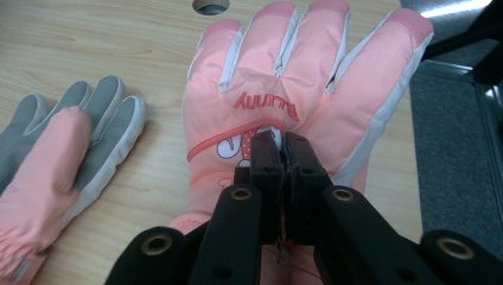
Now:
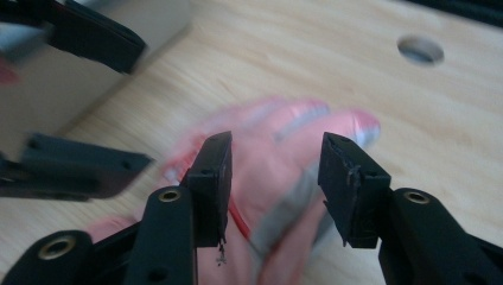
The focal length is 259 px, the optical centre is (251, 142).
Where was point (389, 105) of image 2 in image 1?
[181, 54]
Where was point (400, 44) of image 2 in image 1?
[193, 2]
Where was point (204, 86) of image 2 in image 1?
[11, 80]
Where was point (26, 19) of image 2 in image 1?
moved
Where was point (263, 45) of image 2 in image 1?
[70, 30]
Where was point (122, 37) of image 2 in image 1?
moved
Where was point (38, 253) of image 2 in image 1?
on the gripper
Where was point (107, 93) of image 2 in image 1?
out of view
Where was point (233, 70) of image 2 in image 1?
[40, 59]
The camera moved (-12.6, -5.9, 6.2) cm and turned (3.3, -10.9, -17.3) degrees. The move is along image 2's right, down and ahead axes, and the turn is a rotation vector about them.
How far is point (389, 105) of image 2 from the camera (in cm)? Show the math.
Match in image 1: (181, 54)
Lens distortion: small
Without the rotation = (181, 54) rotated by (-3.3, 10.9, 17.3) degrees = (258, 63)
Disparity in x = 258 − 389 = -131 px
Pixels from centre = 258 − 251 = 7 px
Depth = (focal length × move right − pixels from centre × move ahead) / disparity = (259 × (-12.6) − 7 × 6.2) / (-131) = (-3263.4 − 43.4) / (-131) = -3306.8 / (-131) = 25.2 cm
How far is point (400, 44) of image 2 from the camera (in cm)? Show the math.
Match in image 1: (193, 2)
Lens distortion: small
Without the rotation = (193, 2) rotated by (-3.3, 10.9, 17.3) degrees = (283, 19)
Disparity in x = 283 − 400 = -117 px
Pixels from centre = 283 − 251 = 32 px
Depth = (focal length × move right − pixels from centre × move ahead) / disparity = (259 × (-12.6) − 32 × 6.2) / (-117) = (-3263.4 − 198.4) / (-117) = -3461.8 / (-117) = 29.6 cm
